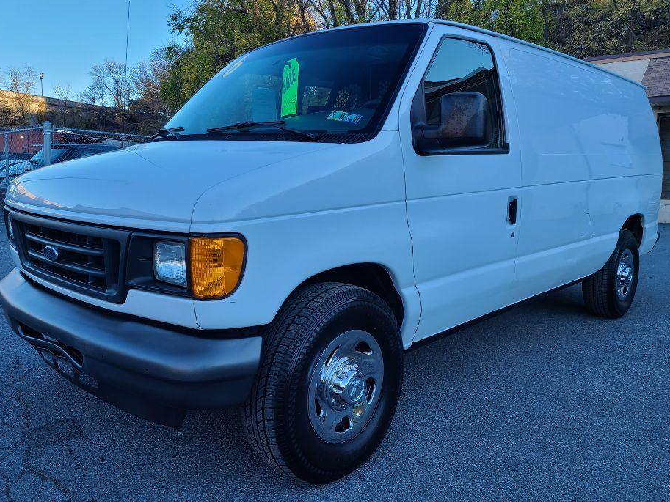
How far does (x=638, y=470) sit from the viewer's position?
2.61 m

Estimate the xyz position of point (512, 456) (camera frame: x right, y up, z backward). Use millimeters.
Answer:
(865, -1001, -2711)

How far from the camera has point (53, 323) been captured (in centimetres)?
233

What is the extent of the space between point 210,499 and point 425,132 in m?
1.91

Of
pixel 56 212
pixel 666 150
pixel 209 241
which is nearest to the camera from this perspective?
pixel 209 241

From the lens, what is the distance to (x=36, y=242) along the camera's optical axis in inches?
103

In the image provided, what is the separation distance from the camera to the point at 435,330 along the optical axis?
117 inches

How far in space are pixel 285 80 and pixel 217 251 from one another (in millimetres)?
1493

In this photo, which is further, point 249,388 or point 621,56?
point 621,56

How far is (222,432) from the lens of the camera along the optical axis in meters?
2.87

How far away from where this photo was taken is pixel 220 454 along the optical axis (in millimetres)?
2667

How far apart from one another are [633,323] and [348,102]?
3.74 meters

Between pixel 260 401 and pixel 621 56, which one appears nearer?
pixel 260 401

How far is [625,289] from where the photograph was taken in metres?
5.15

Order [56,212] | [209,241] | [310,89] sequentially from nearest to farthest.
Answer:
[209,241], [56,212], [310,89]

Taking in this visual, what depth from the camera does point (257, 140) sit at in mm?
2594

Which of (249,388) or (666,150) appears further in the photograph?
(666,150)

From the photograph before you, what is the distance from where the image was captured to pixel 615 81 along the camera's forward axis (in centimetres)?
488

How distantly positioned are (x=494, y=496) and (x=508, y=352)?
6.27 feet

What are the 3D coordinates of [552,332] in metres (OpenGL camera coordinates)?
(1.85, -0.69, -4.71)

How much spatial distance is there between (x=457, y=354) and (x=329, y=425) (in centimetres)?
190

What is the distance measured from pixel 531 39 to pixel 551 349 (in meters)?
14.6

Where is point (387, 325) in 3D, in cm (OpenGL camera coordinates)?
(24, -34, -253)
